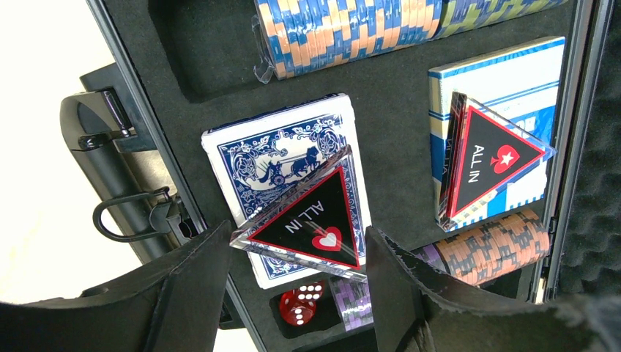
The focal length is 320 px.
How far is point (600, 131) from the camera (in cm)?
18.1
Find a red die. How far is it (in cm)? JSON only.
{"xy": [296, 309], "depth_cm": 19.9}
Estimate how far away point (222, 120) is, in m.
0.135
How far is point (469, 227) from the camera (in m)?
0.194
